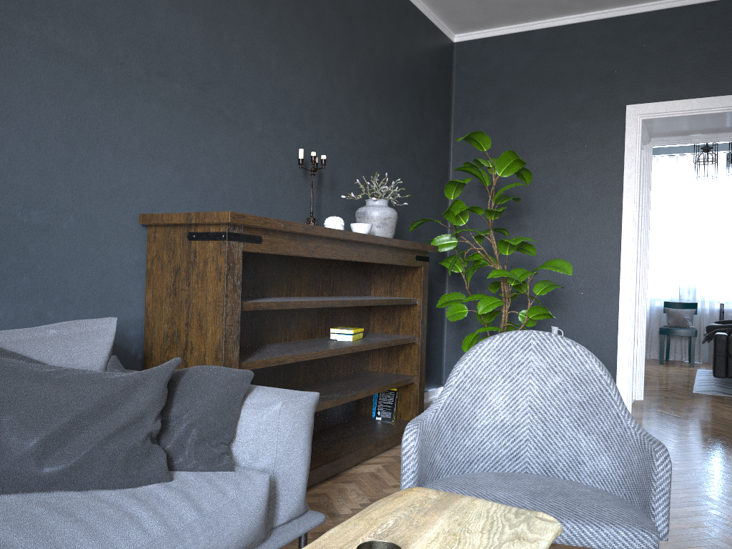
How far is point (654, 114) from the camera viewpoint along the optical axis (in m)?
4.52

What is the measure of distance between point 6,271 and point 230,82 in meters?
1.35

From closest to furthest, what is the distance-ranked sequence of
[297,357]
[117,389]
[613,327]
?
[117,389]
[297,357]
[613,327]

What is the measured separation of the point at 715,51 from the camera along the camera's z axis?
4.36 meters

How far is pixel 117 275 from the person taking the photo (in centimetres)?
238

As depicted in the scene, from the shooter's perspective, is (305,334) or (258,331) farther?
(305,334)

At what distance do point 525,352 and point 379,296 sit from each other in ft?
7.18

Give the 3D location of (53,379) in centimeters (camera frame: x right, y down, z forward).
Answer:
(-76, 23, 154)

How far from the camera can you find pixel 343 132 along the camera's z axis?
3.77 meters

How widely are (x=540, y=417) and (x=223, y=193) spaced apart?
1.75 meters

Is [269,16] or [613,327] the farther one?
[613,327]

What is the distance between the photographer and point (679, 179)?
28.0ft

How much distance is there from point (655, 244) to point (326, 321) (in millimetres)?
6594

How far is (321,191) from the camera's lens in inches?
141

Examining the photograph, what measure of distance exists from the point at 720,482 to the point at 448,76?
3.55 metres

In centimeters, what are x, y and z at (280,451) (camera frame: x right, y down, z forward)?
(-25, 48, 184)

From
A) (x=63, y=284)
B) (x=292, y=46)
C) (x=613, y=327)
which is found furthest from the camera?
(x=613, y=327)

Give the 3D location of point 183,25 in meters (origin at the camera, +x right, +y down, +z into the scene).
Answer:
(-0.76, -1.07, 2.63)

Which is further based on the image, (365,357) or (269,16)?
(365,357)

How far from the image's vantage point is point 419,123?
472cm

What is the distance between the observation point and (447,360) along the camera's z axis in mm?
5274

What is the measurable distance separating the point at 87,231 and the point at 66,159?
26cm

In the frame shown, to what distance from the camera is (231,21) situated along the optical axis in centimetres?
288
